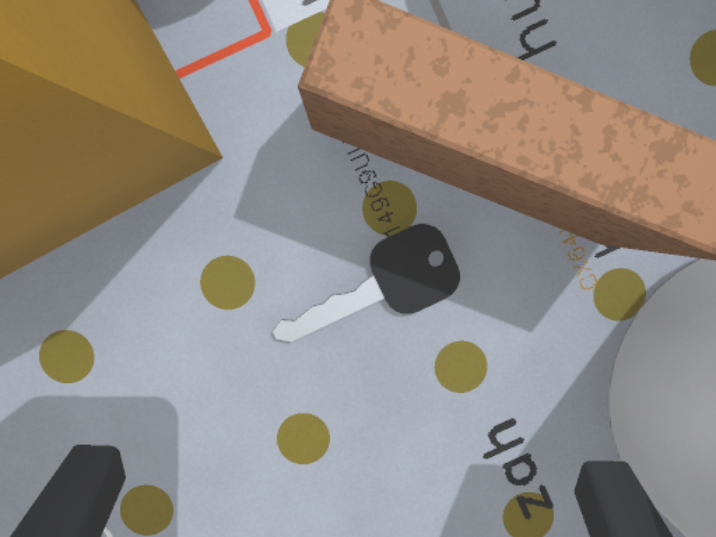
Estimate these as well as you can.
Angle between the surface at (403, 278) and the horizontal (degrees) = 0
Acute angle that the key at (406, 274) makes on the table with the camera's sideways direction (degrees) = 25
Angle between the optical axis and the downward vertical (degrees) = 6
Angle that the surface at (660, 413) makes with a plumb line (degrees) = 0
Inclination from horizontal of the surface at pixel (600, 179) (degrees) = 0
